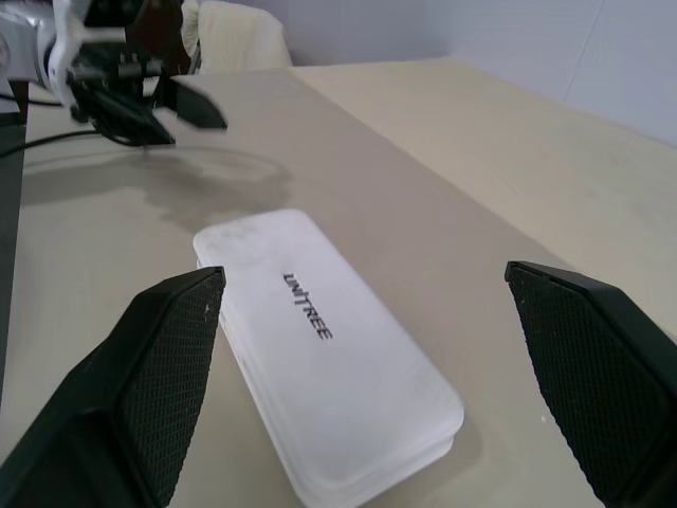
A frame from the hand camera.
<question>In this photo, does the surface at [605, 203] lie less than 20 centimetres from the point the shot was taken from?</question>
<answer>nope</answer>
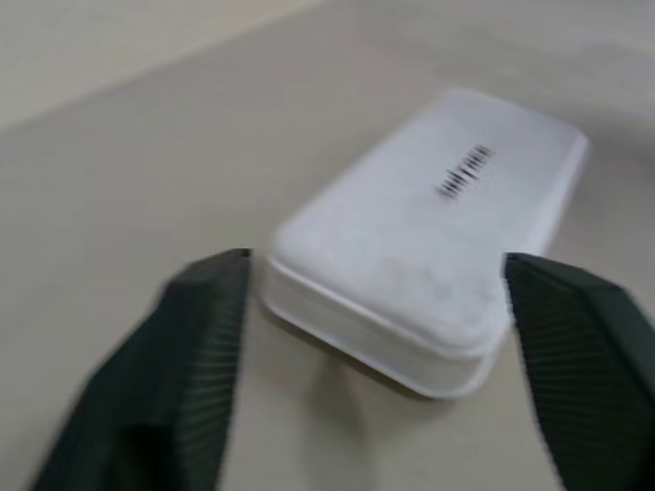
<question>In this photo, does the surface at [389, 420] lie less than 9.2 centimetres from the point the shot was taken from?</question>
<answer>nope</answer>
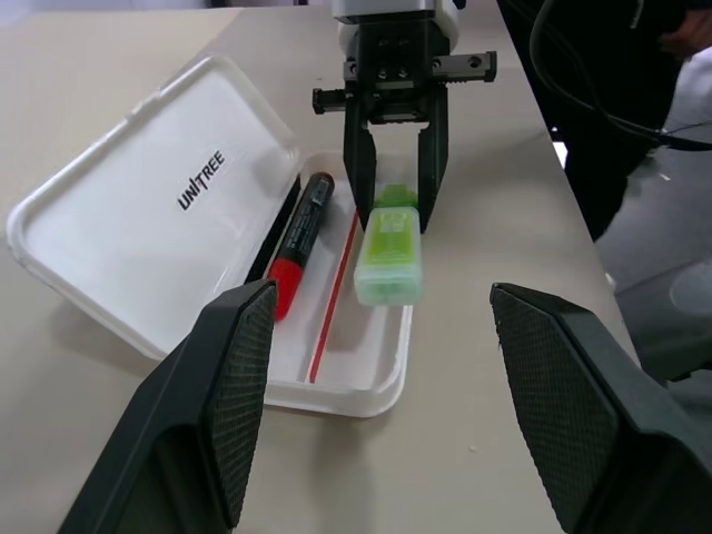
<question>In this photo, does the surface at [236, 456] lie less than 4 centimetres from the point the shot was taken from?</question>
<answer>nope</answer>
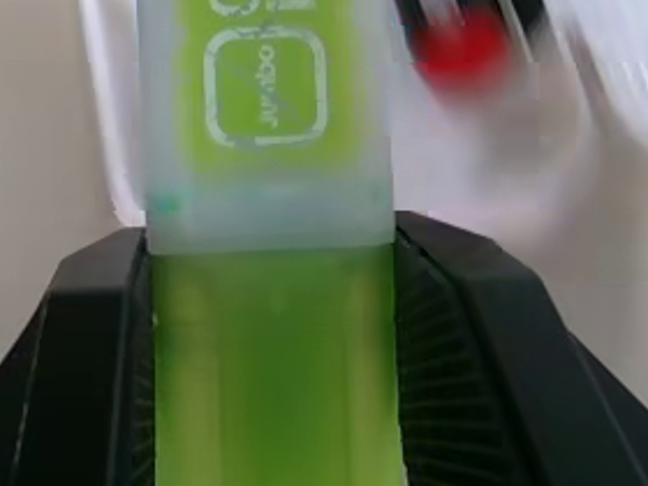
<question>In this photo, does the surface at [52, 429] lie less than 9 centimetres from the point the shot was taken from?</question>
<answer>yep</answer>
